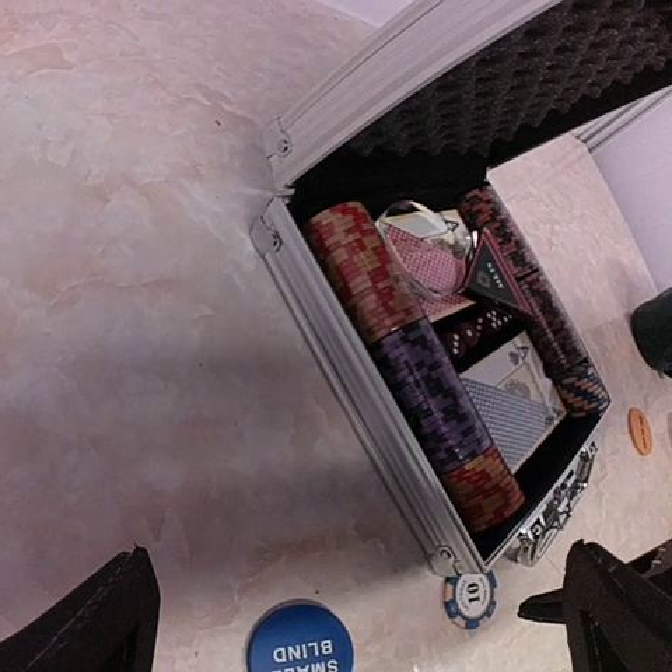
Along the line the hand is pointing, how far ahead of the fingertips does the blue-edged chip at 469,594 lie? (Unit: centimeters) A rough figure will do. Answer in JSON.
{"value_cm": 9}

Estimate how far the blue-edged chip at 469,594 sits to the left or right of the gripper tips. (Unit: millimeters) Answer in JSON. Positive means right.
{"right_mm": 62}

